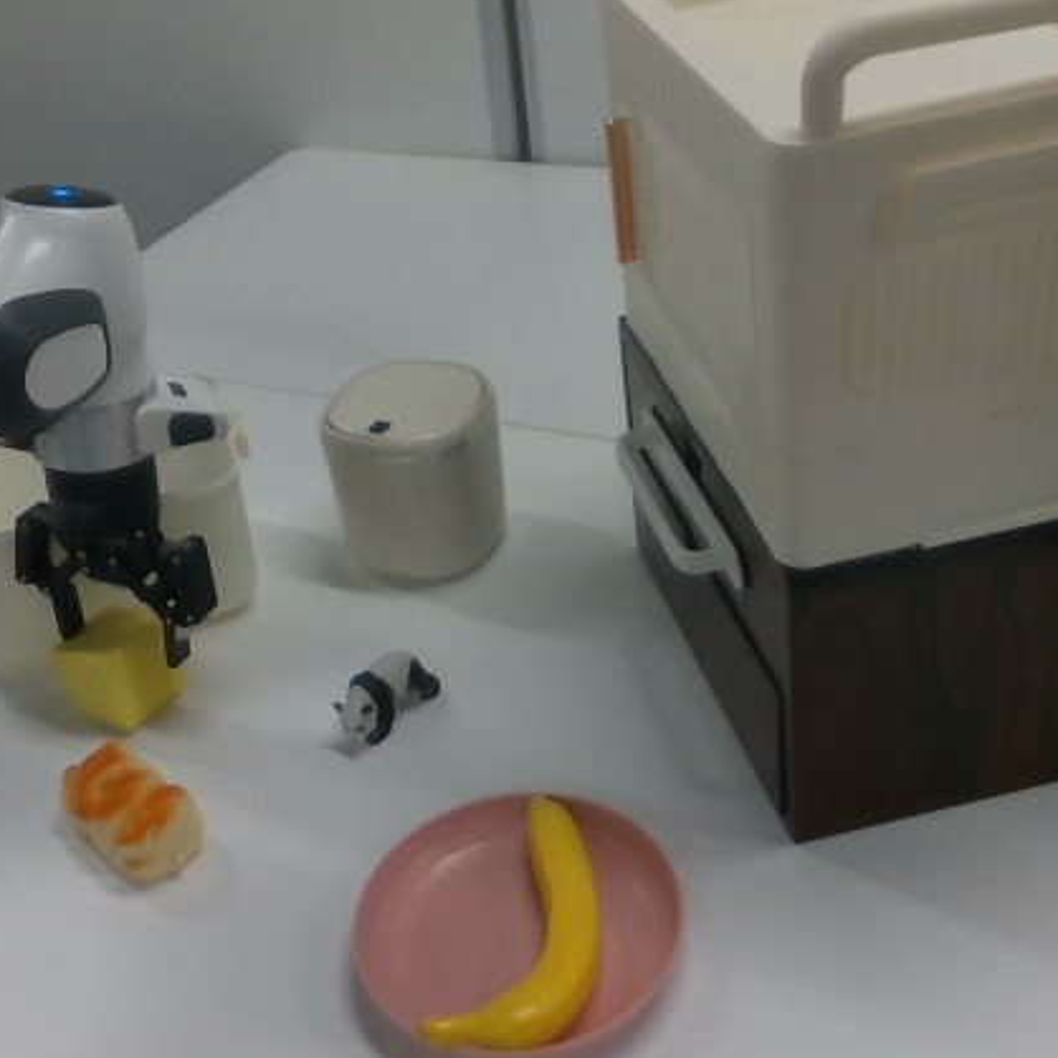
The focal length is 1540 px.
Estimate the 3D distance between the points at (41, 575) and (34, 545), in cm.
2.9
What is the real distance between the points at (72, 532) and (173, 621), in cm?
9.6
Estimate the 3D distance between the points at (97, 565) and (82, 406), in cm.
14.6
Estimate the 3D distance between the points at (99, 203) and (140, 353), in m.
0.106
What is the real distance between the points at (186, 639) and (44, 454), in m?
0.175
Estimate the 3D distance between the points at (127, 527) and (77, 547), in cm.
5.4
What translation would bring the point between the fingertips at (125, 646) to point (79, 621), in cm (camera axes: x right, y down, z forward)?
-3.8, -1.7, 1.7
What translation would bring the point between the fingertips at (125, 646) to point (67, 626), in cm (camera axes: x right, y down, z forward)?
-4.4, -1.5, 0.2
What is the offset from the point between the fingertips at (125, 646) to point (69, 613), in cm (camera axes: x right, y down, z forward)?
-4.2, -2.4, 0.2
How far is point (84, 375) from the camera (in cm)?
93.7
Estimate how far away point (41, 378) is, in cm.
90.6
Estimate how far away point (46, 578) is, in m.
1.124
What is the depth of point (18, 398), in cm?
89.8
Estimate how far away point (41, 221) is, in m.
0.931
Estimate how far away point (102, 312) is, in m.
0.964
